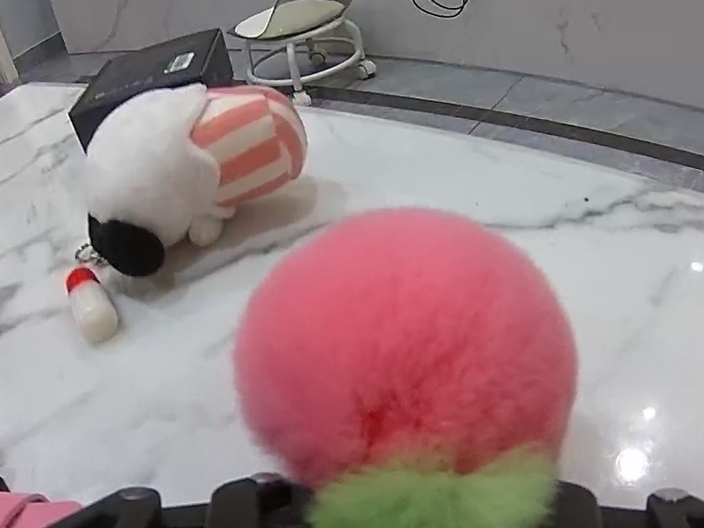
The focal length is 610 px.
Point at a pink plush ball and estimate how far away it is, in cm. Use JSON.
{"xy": [408, 349], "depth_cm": 10.5}
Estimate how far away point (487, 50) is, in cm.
131.6
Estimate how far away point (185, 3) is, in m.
1.676
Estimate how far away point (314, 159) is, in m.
0.332
